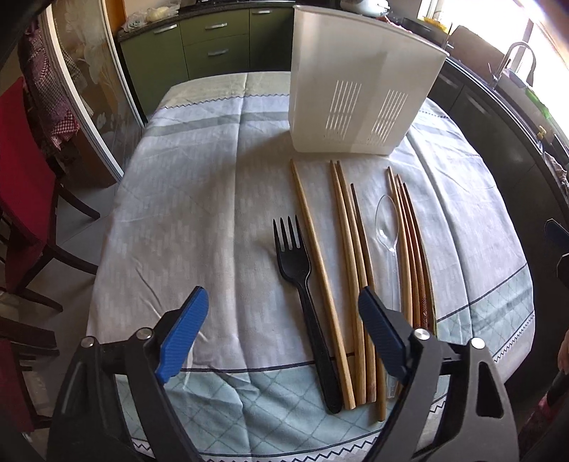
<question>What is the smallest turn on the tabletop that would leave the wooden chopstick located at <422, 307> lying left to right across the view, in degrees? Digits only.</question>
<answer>85</answer>
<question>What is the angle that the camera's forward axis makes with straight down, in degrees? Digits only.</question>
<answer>26</answer>
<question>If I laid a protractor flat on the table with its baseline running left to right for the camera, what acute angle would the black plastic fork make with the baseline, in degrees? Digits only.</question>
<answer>76</answer>
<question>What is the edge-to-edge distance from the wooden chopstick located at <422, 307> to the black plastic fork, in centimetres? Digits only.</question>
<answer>8.4</answer>
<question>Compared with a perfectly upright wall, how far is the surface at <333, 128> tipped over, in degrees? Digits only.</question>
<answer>2</answer>
